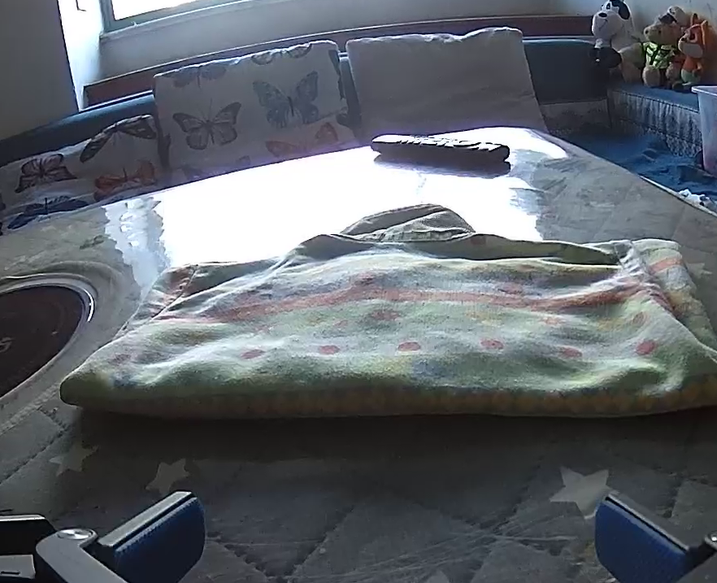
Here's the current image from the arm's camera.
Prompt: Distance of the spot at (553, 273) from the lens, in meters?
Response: roughly 0.320 meters

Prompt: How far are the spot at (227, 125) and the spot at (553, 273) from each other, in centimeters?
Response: roughly 170.8 centimeters

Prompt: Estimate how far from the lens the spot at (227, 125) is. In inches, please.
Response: roughly 73.1 inches

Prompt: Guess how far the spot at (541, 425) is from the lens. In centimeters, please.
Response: roughly 23.6 centimeters

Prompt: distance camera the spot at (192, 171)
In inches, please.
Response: roughly 74.0 inches

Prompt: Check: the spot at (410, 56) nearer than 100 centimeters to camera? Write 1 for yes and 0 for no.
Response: 0

